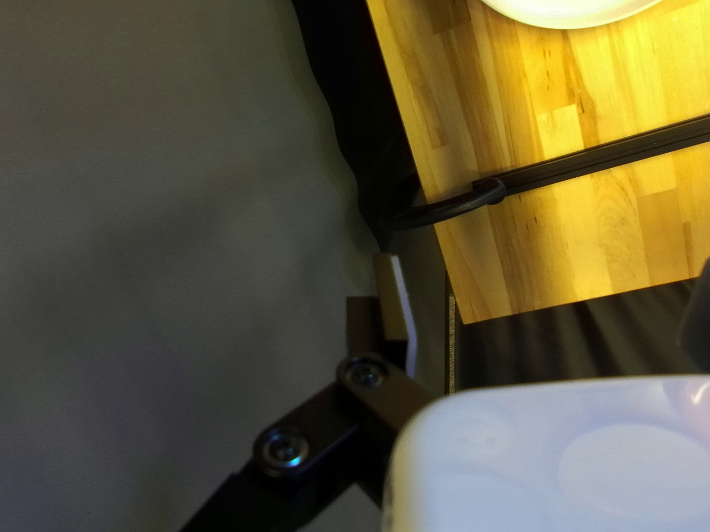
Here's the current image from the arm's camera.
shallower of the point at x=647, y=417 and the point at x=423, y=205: the point at x=647, y=417
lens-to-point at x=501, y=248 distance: 52.0 centimeters
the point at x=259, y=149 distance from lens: 39.7 centimeters
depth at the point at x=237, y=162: 37.1 centimeters
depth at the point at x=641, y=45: 43.4 centimeters
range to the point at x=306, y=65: 48.1 centimeters
